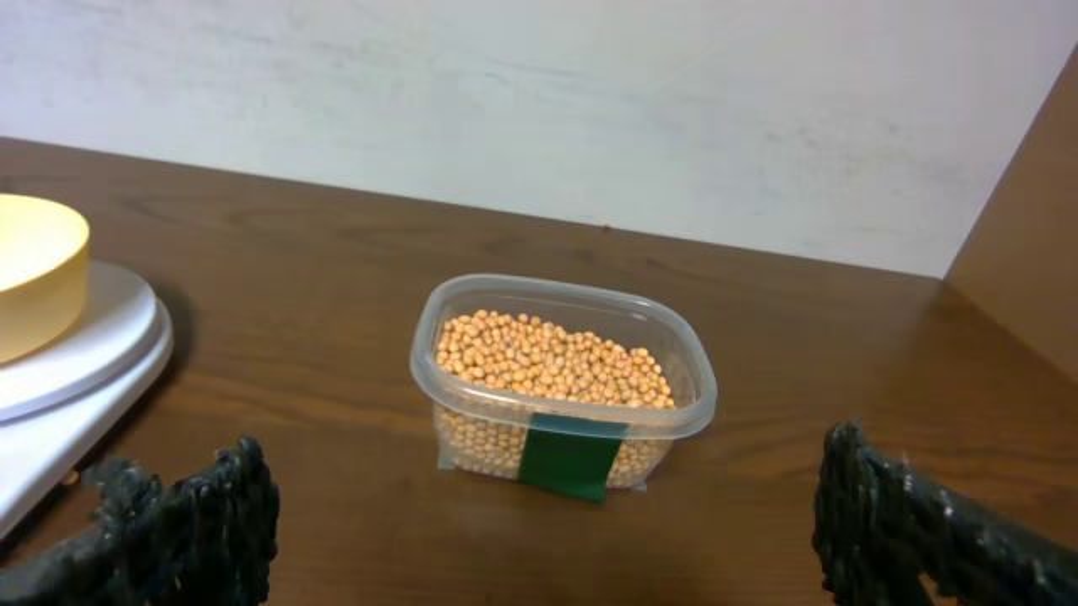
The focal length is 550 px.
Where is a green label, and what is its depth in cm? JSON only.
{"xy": [566, 462], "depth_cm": 27.6}
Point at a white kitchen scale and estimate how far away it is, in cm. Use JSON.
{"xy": [73, 386], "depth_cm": 26.3}
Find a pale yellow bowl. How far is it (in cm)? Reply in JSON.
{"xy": [42, 228], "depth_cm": 29.6}
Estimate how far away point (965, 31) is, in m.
0.52
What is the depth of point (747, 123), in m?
0.56
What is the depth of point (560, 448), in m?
0.27
